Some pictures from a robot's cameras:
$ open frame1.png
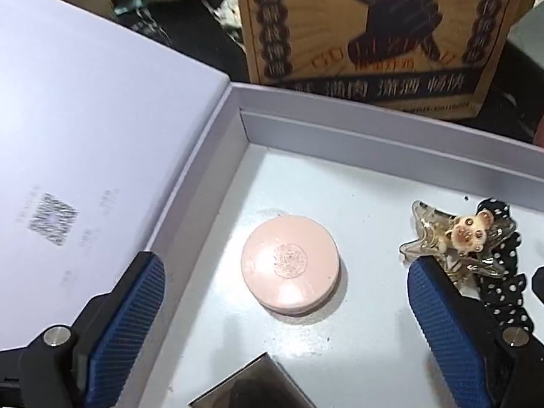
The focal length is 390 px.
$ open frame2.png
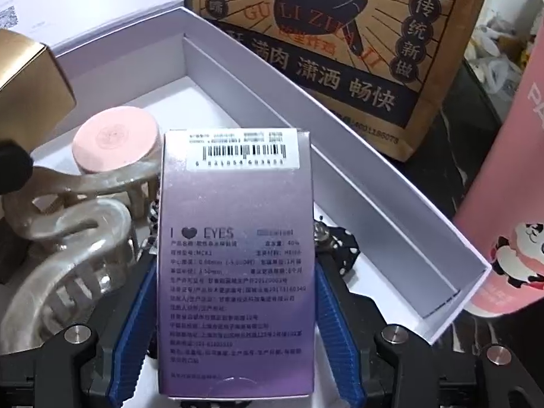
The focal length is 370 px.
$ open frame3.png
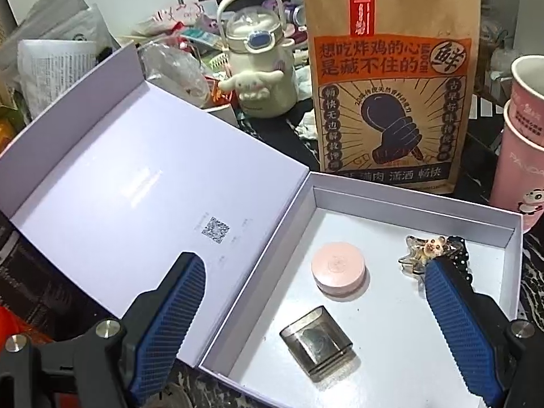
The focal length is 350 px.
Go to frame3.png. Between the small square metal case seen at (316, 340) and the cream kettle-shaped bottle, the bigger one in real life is the cream kettle-shaped bottle.
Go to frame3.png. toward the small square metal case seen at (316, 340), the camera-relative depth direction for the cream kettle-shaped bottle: closer
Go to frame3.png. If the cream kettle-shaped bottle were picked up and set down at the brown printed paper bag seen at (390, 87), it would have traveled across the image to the right.
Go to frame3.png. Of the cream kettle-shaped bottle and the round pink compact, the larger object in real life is the cream kettle-shaped bottle.
